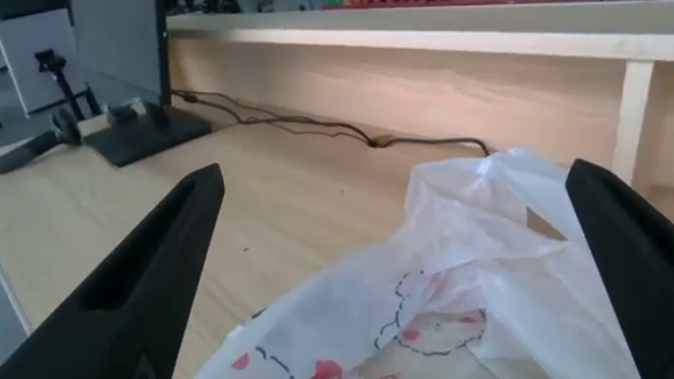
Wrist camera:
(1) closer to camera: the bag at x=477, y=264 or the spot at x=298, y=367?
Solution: It's the spot at x=298, y=367.
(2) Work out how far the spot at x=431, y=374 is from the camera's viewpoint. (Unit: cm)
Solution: Its depth is about 28.9 cm.
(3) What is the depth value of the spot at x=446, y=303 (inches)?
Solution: I'd say 12.7 in.
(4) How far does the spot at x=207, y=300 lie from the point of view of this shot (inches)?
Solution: Estimated at 16.1 in.
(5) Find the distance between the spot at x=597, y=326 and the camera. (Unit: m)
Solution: Approximately 0.251 m.
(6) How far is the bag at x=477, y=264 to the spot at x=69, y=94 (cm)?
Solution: Somewhere around 128.3 cm.
